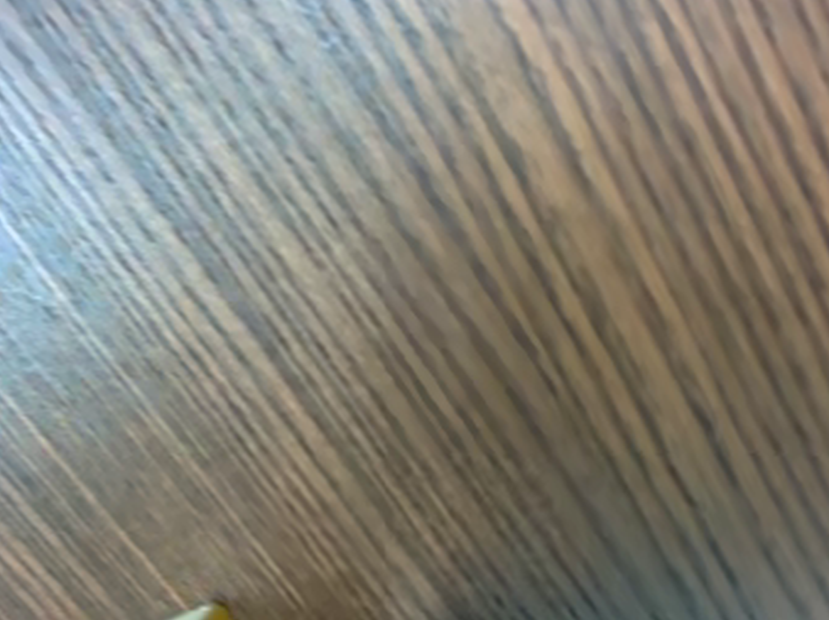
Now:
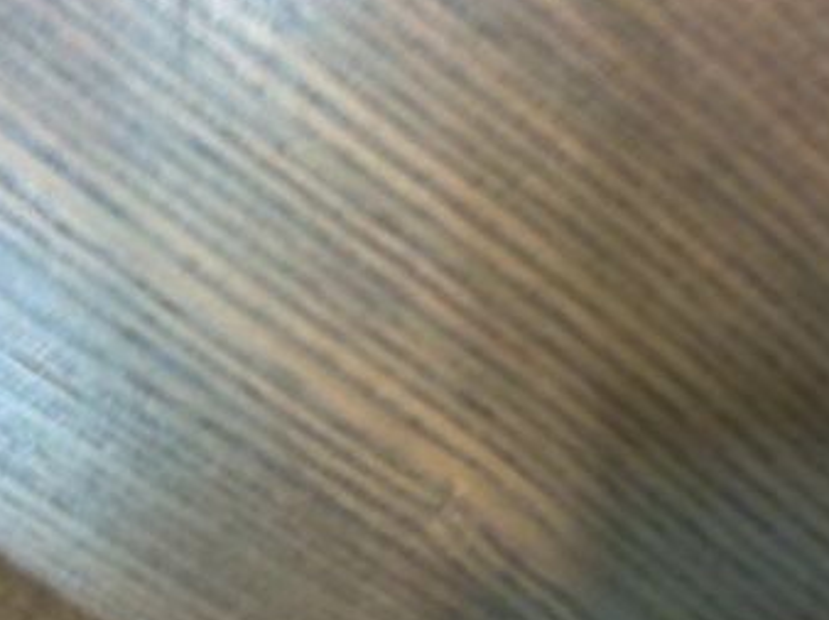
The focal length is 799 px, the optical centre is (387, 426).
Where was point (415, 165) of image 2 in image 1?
out of view
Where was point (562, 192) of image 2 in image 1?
out of view
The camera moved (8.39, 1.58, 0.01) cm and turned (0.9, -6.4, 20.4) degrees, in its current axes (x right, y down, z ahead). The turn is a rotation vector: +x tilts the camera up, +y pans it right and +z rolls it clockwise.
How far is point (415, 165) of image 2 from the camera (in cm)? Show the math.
Same point in image 1: out of view, so can't triangulate
Depth by eye: about 8.7 cm
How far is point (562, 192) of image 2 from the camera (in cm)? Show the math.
Same point in image 1: out of view, so can't triangulate
Depth by eye: about 8.6 cm
